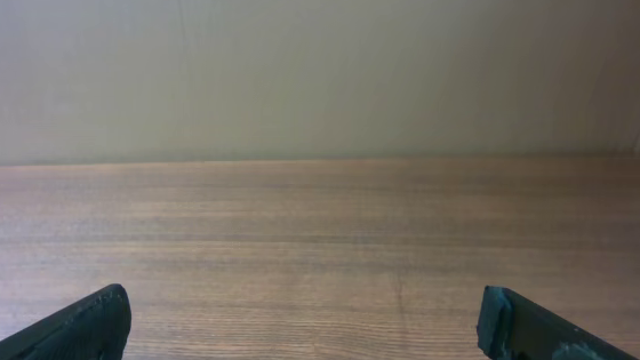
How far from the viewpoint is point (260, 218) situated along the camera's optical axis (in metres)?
0.472

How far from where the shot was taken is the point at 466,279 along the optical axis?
1.201 feet

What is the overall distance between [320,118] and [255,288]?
33.3cm

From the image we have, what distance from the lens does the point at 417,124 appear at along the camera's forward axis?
0.615 meters

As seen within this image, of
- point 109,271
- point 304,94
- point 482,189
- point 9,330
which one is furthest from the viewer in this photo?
point 304,94

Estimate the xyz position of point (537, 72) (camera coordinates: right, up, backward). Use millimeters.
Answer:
(336, 166, -572)

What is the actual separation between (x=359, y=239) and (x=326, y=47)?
305mm

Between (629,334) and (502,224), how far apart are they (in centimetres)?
16.0

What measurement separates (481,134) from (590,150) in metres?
0.186

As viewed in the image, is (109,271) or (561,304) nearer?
(561,304)

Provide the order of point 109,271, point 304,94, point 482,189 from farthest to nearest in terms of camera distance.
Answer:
point 304,94, point 482,189, point 109,271

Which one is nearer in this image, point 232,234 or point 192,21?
point 232,234

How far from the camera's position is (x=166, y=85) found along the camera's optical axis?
59.5 centimetres

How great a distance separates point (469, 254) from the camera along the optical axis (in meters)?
0.399

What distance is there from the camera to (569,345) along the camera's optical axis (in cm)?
6.8

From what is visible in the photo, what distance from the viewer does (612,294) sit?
0.344 metres

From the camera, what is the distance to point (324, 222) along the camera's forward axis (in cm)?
46.2

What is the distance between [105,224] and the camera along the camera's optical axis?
472 millimetres

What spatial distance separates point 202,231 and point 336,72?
315mm

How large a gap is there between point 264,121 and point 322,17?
189mm

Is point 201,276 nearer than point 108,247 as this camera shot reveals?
Yes

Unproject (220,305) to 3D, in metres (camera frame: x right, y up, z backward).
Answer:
(-0.093, -0.116, -0.344)

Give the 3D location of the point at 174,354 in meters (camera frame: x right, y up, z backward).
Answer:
(-0.118, -0.141, -0.299)
